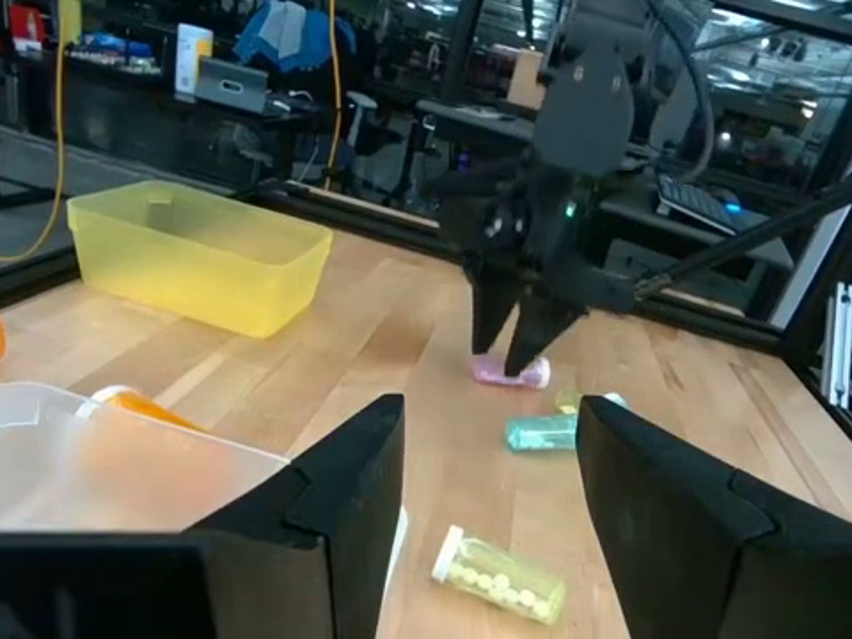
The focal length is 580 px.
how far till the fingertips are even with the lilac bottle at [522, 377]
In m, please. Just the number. 0.367
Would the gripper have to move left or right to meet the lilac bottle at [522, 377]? right
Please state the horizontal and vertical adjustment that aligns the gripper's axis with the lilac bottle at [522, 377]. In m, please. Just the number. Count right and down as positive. (0.062, 0.162)
